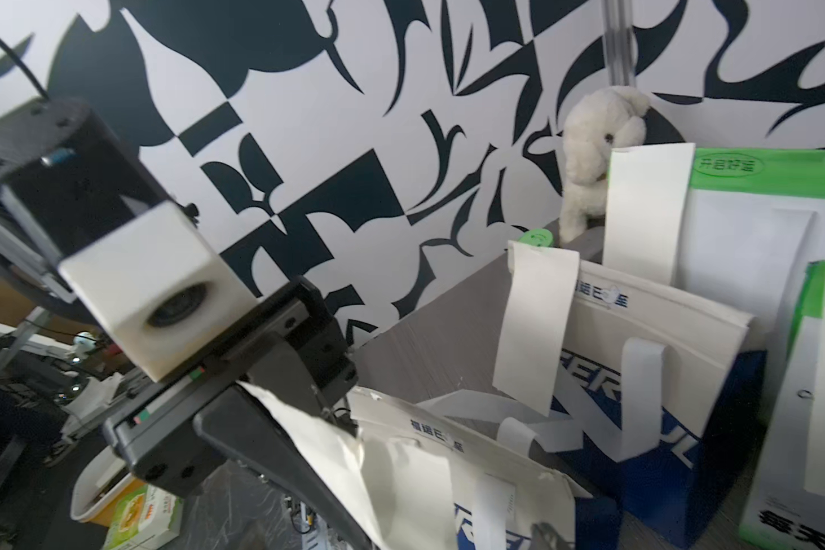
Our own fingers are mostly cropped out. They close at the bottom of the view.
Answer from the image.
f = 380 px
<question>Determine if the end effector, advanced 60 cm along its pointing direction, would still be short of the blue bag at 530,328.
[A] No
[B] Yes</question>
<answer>[A]</answer>
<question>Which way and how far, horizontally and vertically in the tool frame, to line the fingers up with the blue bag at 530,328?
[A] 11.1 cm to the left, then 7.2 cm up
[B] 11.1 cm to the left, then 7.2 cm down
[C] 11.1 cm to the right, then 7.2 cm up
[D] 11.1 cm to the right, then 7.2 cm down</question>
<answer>[D]</answer>
